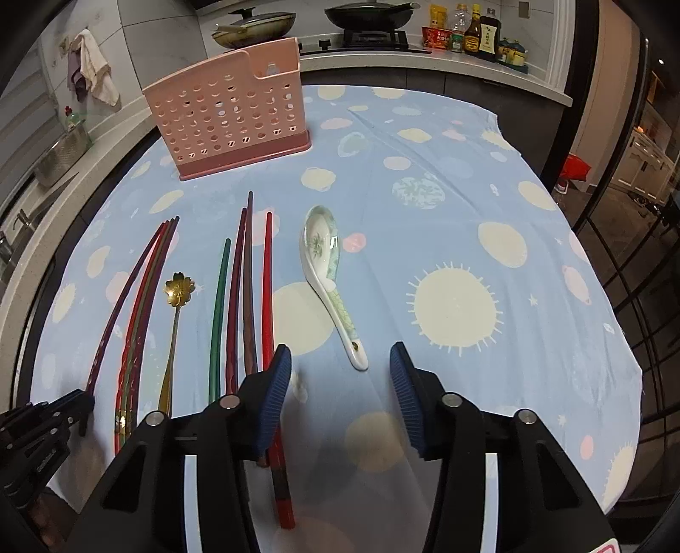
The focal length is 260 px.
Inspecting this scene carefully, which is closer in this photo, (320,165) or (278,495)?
(278,495)

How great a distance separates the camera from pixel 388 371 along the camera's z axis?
14.7 cm

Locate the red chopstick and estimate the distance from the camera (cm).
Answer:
(266, 289), 18.3 cm

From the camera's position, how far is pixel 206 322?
17.2 centimetres

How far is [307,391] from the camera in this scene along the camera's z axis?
0.471 ft

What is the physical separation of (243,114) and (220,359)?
254 mm

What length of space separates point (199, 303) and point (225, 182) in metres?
0.160

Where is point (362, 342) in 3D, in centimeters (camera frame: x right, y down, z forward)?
(1.3, 3.4, 15.8)

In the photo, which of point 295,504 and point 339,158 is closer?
point 295,504

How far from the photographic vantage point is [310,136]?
31.1 cm

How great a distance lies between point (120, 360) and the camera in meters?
0.155

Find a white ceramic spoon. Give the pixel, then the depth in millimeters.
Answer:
(327, 272), 185 millimeters

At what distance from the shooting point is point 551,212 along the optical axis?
21.8cm

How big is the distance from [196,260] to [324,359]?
0.142 meters

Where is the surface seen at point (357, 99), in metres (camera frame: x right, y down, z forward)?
(0.029, -0.335, 0.387)

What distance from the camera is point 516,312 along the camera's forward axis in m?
0.160

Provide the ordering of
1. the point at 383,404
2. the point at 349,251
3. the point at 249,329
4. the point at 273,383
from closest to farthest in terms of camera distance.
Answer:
1. the point at 273,383
2. the point at 383,404
3. the point at 249,329
4. the point at 349,251

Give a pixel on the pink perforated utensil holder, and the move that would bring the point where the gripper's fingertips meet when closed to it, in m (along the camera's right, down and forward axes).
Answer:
(229,119), offset (-0.128, -0.224, 0.106)

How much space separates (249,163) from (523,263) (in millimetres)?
314

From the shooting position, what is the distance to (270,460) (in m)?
0.120
